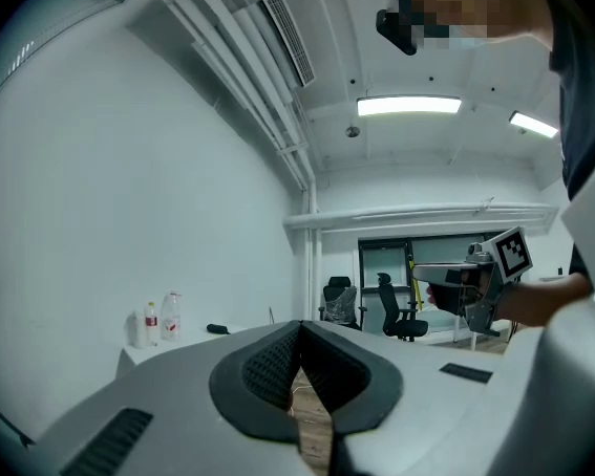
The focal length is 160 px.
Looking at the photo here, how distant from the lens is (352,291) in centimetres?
240.2

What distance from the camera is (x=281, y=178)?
2.770 metres

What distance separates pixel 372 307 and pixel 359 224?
1.530 meters

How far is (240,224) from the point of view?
164.5 centimetres

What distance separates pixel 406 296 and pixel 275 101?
137.74 inches

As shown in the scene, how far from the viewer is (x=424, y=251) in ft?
8.166

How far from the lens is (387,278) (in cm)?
224.1

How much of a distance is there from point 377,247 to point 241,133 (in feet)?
9.307

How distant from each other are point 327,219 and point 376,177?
132.2 cm

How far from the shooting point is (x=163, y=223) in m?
0.859

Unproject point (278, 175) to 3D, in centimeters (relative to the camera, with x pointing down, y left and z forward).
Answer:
(-109.3, 33.0, 265.6)

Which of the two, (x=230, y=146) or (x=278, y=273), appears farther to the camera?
(x=278, y=273)

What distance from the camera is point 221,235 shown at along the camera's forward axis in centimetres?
137.5

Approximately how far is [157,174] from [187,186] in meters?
0.247

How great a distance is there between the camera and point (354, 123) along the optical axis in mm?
2206

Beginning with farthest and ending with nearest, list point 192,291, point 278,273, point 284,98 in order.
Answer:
point 278,273 > point 284,98 > point 192,291

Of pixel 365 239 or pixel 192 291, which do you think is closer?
pixel 192 291

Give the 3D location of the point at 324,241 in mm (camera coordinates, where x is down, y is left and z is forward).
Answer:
(66, -497, 2847)

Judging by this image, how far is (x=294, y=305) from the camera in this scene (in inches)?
106.67

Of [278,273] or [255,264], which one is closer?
[255,264]

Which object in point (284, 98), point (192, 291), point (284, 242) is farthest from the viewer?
point (284, 242)

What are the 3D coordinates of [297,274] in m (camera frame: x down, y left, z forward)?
(0.667, 0.000, 2.854)

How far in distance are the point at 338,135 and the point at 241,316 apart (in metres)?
3.103
